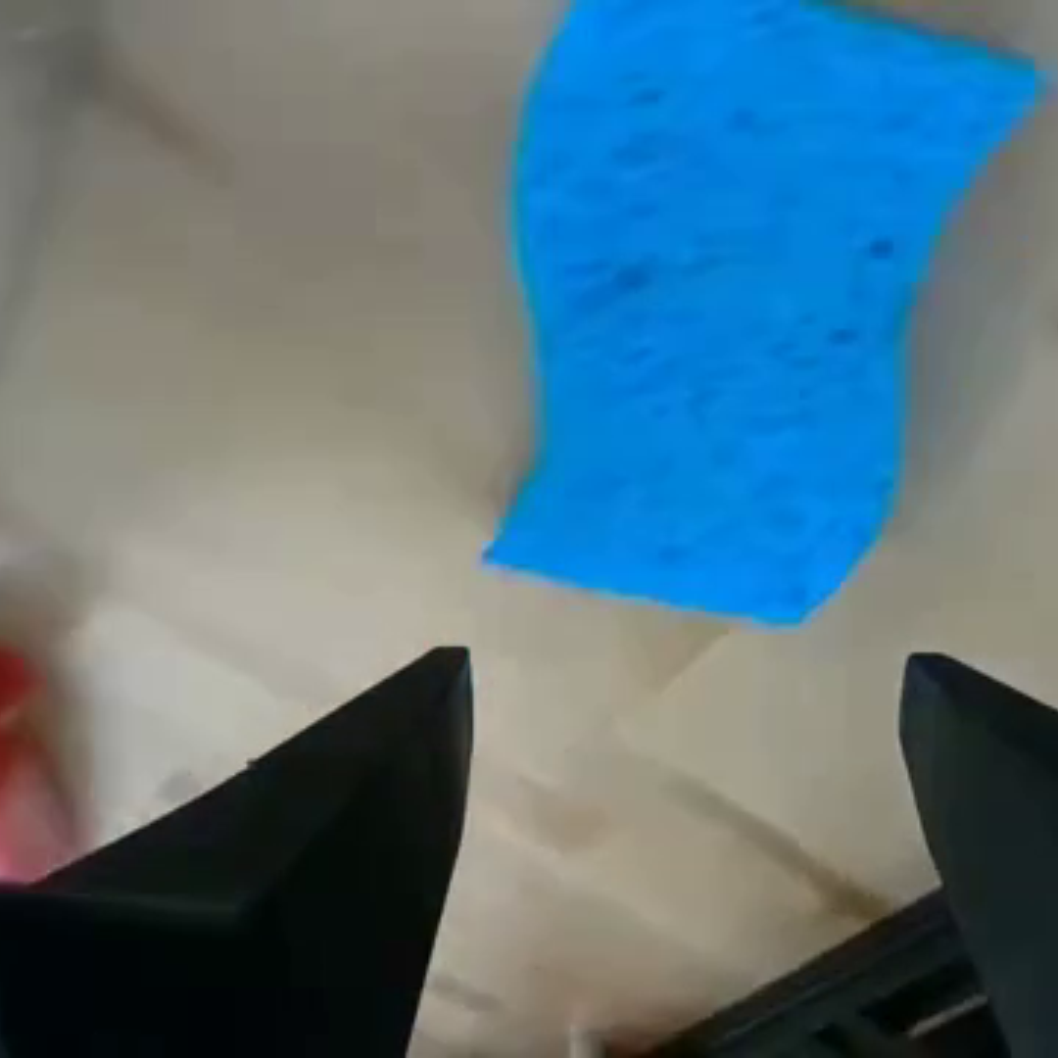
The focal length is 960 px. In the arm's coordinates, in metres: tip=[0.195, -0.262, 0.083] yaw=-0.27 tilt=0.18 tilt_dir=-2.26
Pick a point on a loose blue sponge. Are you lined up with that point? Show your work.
Loose blue sponge: pixel (745, 310)
Going straight down, the gripper lands at: (704, 449)
Error right in the image ≈ 0.005 m
Error up in the image ≈ 0.026 m
Image right, in the arm's axes = (cos(yaw), sin(yaw)) = (cos(-0.27), sin(-0.27)) = (0.964, -0.267)
Image up, in the arm's axes = (-sin(yaw), cos(yaw)) = (0.267, 0.964)
Move = error right × image right + error up × image up = 0.005 × (0.964, -0.267) + 0.026 × (0.267, 0.964) = (0.012, 0.024) m
Target = tip + move = (0.195, -0.262) + (0.012, 0.024) = (0.207, -0.238) m
Distance to move = √(0.012² + 0.024²) = 0.027 m
Lined up (within 0.02 m)? 0.027 ≥ 0.02, so no
